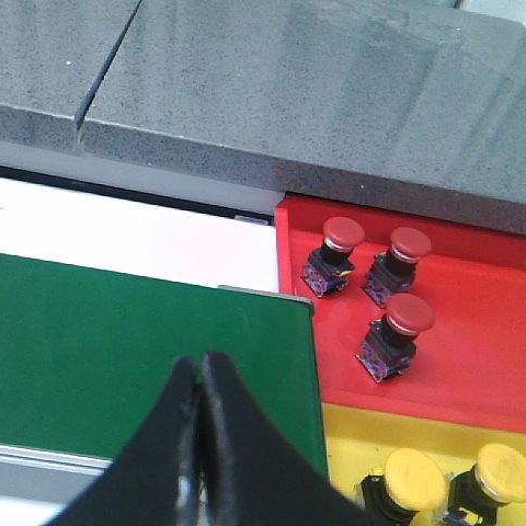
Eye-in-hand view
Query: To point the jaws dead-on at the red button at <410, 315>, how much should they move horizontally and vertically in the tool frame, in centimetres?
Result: Right by 16.3 centimetres, then down by 12.6 centimetres.
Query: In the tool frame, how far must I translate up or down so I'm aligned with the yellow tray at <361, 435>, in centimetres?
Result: Down by 21.2 centimetres.
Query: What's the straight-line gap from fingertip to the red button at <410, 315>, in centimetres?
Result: ~35.2 centimetres.
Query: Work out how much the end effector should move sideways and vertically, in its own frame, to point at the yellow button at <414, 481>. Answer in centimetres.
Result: Right by 12.7 centimetres, then down by 17.4 centimetres.
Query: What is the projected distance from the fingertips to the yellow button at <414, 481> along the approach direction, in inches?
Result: ~6.3 inches.
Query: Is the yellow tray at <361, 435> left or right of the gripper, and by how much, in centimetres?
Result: Right by 12.3 centimetres.
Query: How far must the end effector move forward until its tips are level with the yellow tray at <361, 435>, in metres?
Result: ~0.248 metres.
